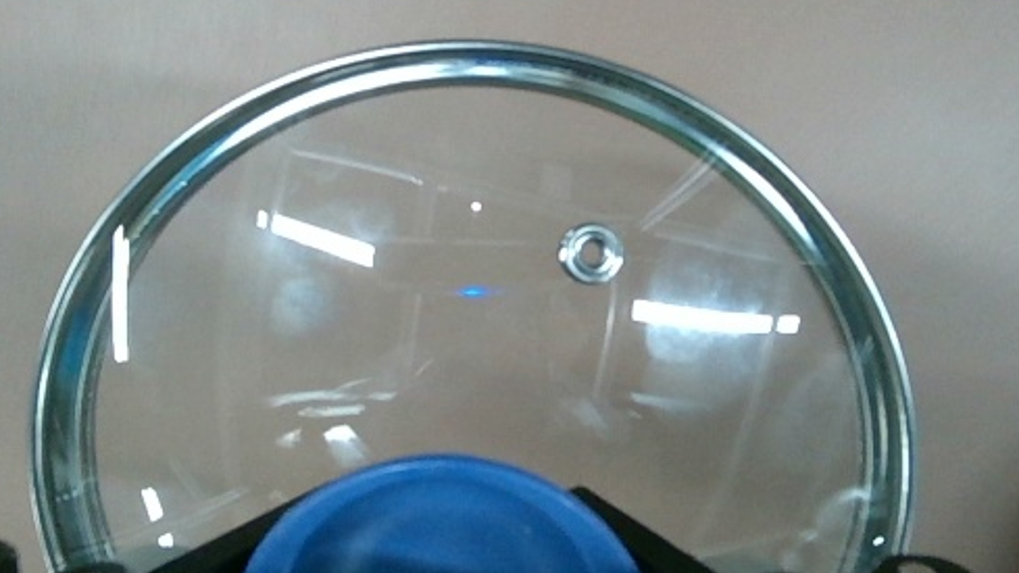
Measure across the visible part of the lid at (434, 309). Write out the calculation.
Actual size ≈ 16.5 cm
Endpoints: (56, 299), (889, 321)
Apparent size = sqrt((889 - 56)^2 + (321 - 299)^2) = 833 px
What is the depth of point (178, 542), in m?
0.263
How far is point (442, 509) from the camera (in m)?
0.121
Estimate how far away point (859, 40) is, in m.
0.340
